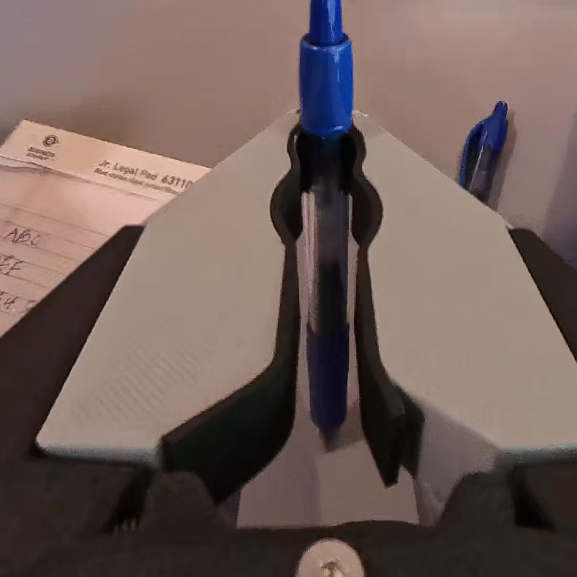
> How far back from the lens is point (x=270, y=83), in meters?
0.263
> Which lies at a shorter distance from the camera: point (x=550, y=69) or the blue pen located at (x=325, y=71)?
blue pen located at (x=325, y=71)
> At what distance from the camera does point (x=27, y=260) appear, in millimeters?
234
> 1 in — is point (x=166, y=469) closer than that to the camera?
no
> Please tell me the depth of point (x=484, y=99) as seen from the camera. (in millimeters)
248
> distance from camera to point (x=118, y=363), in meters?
0.078
